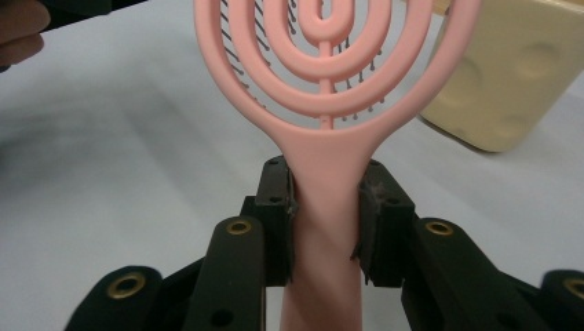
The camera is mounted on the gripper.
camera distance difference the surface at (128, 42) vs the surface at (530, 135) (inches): 5
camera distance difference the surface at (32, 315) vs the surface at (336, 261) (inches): 3
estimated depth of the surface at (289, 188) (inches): 3
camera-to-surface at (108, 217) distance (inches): 8
